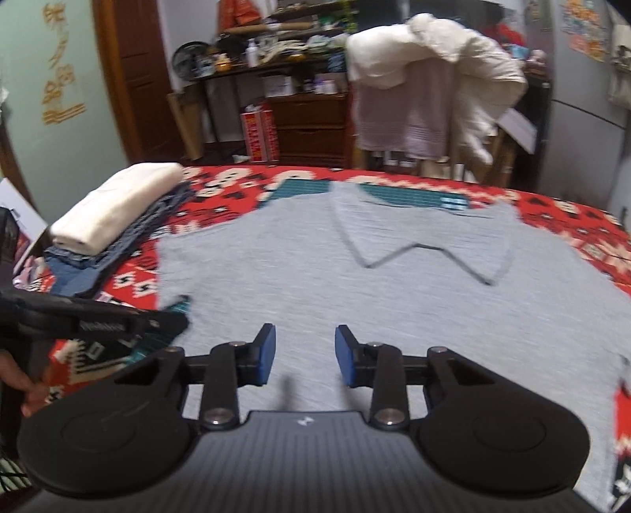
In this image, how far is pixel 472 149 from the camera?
73.9 cm

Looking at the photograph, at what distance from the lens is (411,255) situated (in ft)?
0.966

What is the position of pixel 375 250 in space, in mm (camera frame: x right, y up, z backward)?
(75, 9, -303)

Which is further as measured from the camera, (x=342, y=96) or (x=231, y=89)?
(x=231, y=89)

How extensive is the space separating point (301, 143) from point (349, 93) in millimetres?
452

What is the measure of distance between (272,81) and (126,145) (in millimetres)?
984

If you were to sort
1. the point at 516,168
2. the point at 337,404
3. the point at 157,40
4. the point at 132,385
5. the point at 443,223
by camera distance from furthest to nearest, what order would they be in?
the point at 157,40 → the point at 516,168 → the point at 443,223 → the point at 337,404 → the point at 132,385

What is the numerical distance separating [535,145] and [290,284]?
1547mm

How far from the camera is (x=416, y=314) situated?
0.235 metres

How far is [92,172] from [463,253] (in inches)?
69.15

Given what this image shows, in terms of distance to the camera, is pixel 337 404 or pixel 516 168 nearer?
pixel 337 404

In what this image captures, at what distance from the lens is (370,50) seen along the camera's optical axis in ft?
2.004

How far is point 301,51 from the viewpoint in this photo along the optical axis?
135.4 centimetres

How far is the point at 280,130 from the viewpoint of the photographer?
1.766m

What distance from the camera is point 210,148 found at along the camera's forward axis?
7.877ft

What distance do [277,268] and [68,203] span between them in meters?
1.563

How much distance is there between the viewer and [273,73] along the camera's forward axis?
1.566 m

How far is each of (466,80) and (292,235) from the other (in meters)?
0.757

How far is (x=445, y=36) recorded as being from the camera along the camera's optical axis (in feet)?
1.595

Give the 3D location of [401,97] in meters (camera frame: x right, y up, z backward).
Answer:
(0.285, 0.472, -0.726)

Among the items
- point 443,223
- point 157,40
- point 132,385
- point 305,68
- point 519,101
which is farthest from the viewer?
point 157,40

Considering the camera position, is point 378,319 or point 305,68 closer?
point 378,319

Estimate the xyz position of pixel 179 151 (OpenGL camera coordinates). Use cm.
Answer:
(-114.8, 98.9, -239.7)
